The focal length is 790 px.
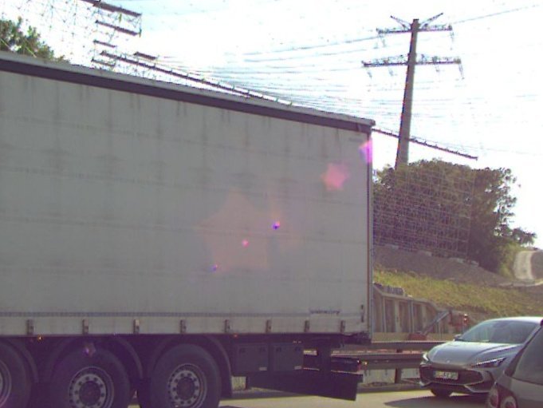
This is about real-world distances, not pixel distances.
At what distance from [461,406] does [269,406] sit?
7437 millimetres

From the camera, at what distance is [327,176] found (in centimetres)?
1110

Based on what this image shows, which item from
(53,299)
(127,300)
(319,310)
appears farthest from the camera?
(319,310)

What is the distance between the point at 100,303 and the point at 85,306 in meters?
0.19

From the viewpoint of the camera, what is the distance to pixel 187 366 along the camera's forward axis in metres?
9.51

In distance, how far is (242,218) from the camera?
1008cm

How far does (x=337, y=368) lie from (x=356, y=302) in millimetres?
975

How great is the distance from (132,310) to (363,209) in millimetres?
4035

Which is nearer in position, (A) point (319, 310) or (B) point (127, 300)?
(B) point (127, 300)

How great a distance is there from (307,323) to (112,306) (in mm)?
3027

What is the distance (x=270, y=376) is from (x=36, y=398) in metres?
3.89

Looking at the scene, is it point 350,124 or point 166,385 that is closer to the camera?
point 166,385

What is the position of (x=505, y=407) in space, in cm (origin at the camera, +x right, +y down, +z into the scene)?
(115, 98, 407)

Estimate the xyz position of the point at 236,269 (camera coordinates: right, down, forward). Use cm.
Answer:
(-46, 80, 992)

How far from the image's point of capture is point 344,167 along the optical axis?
11.3 m

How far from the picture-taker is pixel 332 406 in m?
11.8

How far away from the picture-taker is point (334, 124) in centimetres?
1128

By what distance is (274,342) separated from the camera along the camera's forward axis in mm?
10065

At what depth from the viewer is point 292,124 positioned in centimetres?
1078

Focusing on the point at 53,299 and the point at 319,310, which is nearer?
the point at 53,299

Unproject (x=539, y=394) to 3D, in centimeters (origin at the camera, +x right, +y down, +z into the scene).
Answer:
(130, 91, 403)

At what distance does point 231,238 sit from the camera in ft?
32.6

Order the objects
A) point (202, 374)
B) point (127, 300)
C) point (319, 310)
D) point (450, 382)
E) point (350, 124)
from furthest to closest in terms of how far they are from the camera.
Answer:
point (350, 124) → point (319, 310) → point (202, 374) → point (127, 300) → point (450, 382)
